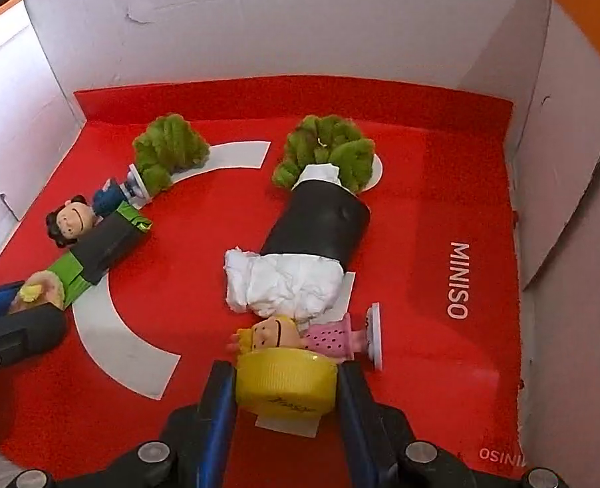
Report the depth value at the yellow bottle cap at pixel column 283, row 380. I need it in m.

The camera is 0.102 m from the yellow bottle cap at pixel column 283, row 380.

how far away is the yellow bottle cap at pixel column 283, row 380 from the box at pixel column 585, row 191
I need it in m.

The distance is about 0.105 m.

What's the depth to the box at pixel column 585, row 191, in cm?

The camera is 10.3 cm from the box at pixel column 585, row 191.

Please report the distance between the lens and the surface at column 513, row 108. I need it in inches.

6.6 in from the camera.

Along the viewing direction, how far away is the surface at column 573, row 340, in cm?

Approximately 9.9 cm.

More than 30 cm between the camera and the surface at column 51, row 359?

No.

